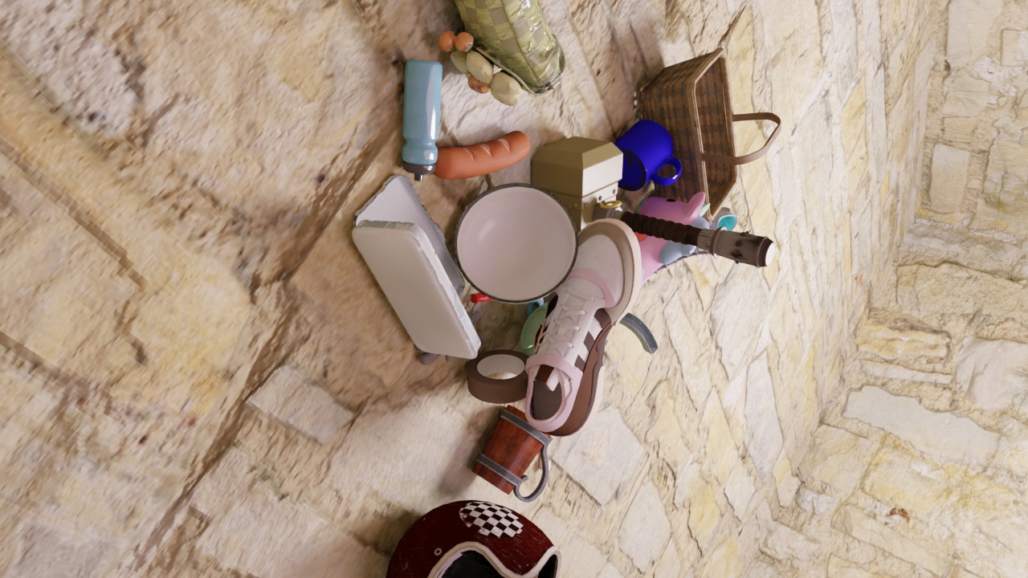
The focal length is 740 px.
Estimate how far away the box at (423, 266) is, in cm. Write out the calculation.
Edge pixels: (374, 194), (471, 359)
Physical size across the line of sight ~ 21.9 cm
Size in pixels = sqrt((471 - 374)**2 + (359 - 194)**2) = 191 px
Depth = focal length * physical size / size in pixels = 740 * 21.9 / 191 = 84.8 cm
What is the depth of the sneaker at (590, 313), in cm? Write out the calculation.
Edge pixels: (622, 221), (542, 432)
Physical size across the line of sight ~ 28.5 cm
Size in pixels = sqrt((622 - 542)**2 + (432 - 221)**2) = 226 px
Depth = focal length * physical size / size in pixels = 740 * 28.5 / 226 = 93.3 cm
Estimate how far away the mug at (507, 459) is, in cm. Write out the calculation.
Edge pixels: (523, 412), (489, 483)
Physical size across the line of sight ~ 11.7 cm
Size in pixels = sqrt((523 - 489)**2 + (483 - 412)**2) = 79 px
Depth = focal length * physical size / size in pixels = 740 * 11.7 / 79 = 109.6 cm
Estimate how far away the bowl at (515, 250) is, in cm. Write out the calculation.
Edge pixels: (454, 243), (577, 243)
Physical size across the line of sight ~ 15.6 cm
Size in pixels = 577 - 454 = 123 px
Depth = focal length * physical size / size in pixels = 740 * 15.6 / 123 = 93.9 cm
